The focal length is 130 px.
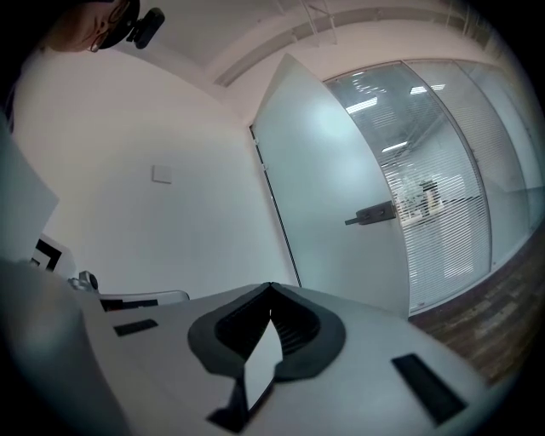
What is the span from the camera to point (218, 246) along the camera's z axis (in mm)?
633

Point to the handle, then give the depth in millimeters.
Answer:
(372, 214), 499 millimeters

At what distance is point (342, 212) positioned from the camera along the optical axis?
0.64m

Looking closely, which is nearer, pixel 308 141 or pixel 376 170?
pixel 376 170

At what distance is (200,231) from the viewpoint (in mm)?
573

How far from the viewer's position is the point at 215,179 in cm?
75.1

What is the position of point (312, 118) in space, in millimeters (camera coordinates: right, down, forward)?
(237, -600, 632)

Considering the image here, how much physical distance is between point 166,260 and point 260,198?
851 millimetres

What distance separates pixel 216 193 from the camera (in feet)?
2.38

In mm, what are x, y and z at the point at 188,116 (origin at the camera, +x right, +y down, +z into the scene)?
(-578, -715, 651)

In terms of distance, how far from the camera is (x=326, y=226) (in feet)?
2.48

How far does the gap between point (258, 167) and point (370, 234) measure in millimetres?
1100

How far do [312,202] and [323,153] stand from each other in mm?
308

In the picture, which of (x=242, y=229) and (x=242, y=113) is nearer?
(x=242, y=229)

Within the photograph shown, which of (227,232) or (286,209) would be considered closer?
(227,232)

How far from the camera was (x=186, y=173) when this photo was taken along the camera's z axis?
0.58m

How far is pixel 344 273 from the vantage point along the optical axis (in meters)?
0.70

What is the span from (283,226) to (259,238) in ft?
1.02
